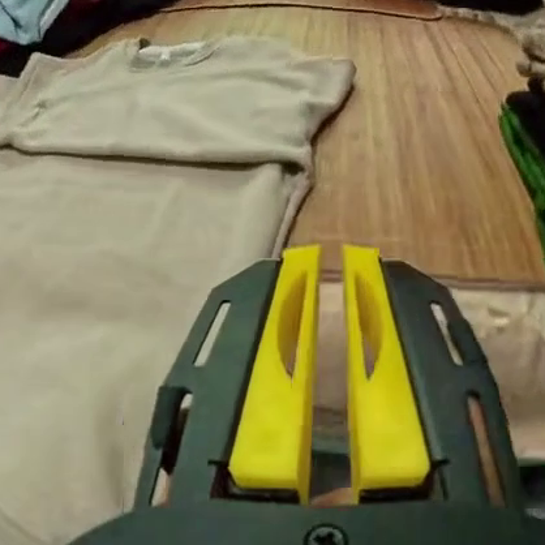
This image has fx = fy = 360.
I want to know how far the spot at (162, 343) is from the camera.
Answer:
It's 349 millimeters away.
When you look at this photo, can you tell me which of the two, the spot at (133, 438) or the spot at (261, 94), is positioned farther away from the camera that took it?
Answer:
The farther one is the spot at (261, 94).
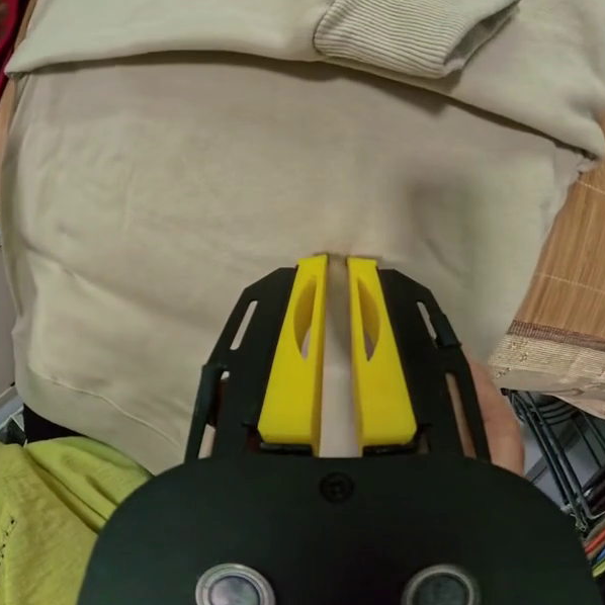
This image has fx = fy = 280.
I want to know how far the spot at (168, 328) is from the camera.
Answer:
It's 285 millimeters away.
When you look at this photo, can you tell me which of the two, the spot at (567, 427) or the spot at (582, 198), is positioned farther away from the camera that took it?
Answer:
The farther one is the spot at (567, 427).
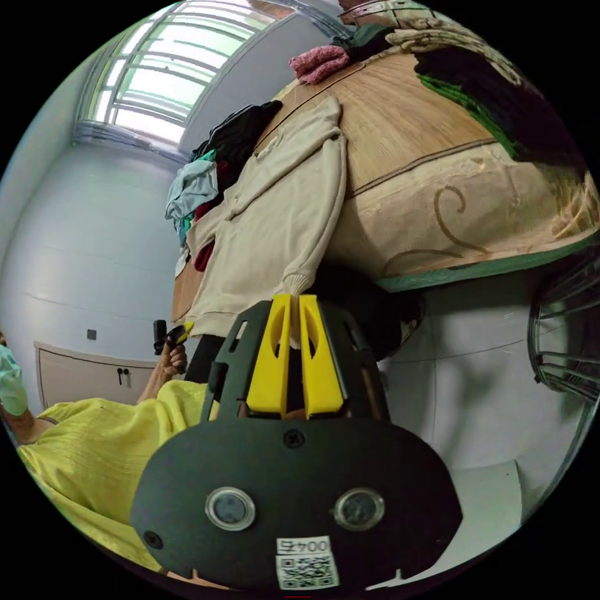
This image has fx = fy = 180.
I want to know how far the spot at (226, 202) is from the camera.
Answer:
It's 801 millimeters away.
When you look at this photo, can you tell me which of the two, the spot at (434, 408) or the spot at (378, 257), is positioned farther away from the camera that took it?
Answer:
The farther one is the spot at (434, 408).
